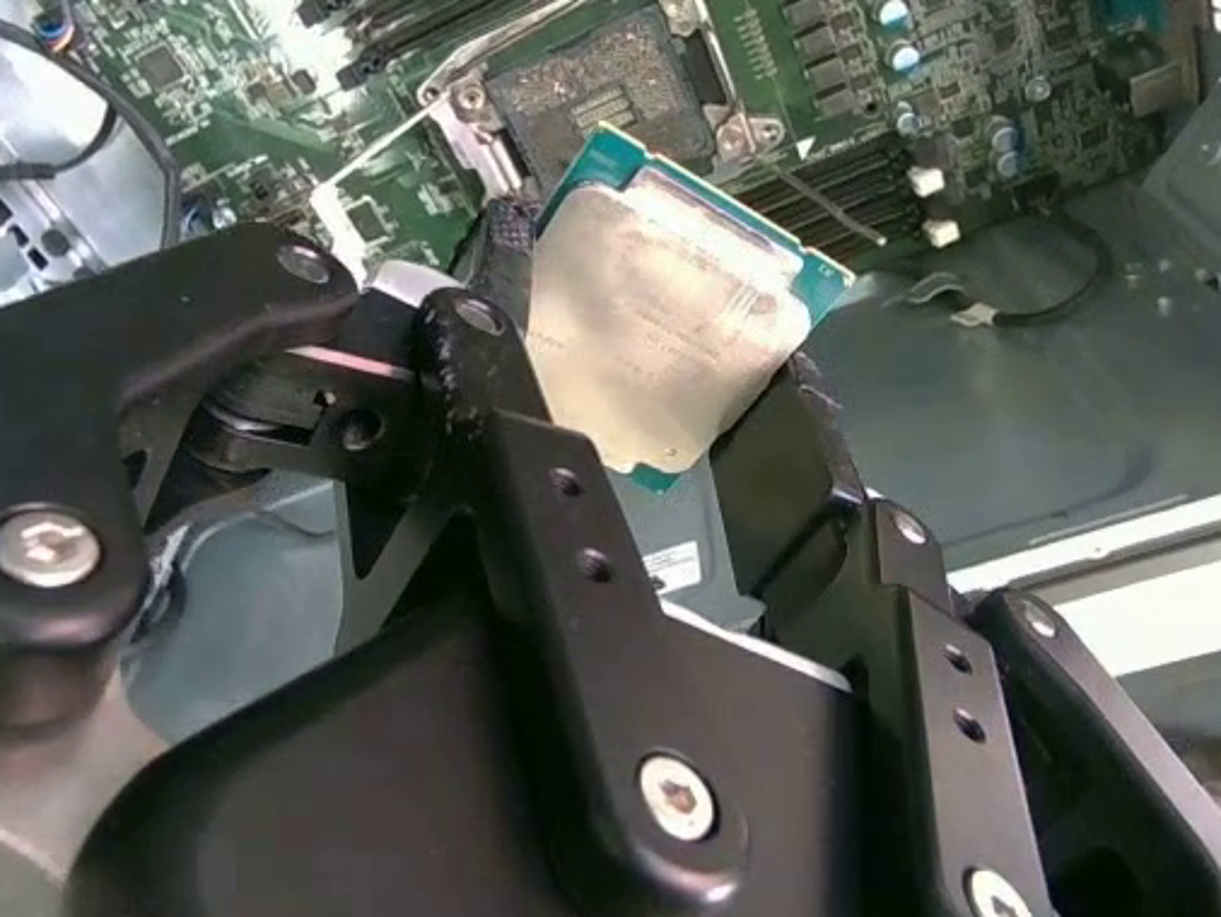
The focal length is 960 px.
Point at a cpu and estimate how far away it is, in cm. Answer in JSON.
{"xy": [662, 317], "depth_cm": 14.3}
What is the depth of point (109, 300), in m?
0.083
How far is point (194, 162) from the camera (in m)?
0.320
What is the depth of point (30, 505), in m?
0.062
